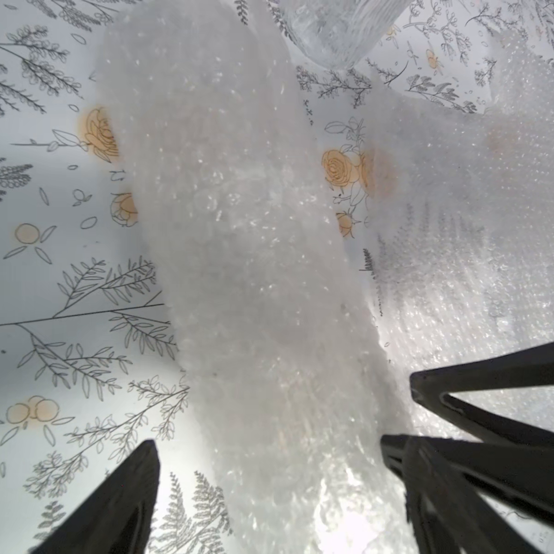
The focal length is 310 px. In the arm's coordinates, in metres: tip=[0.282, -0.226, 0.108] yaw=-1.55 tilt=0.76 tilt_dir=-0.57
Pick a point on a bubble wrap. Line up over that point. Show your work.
Bubble wrap: at (502, 273)
Going straight down, the gripper lands at: (208, 398)
Gap right in the picture ~ 0.280 m
Gap up in the picture ~ 0.079 m
Picture right, in the arm's axes = (cos(yaw), sin(yaw)) = (cos(-1.55), sin(-1.55)) = (0.021, -1.000)
Picture up, in the arm's axes = (-sin(yaw), cos(yaw)) = (1.000, 0.021)
Move = gap right * picture right + gap up * picture up = 0.280 * (0.021, -1.000) + 0.079 * (1.000, 0.021) = (0.085, -0.278) m
Target = tip + move = (0.282, -0.226) + (0.085, -0.278) = (0.367, -0.504) m
Length of the move = sqrt(0.085**2 + (-0.278)**2) = 0.291 m
Lined up to begin with (within 0.02 m)? 0.291 >= 0.02, so no
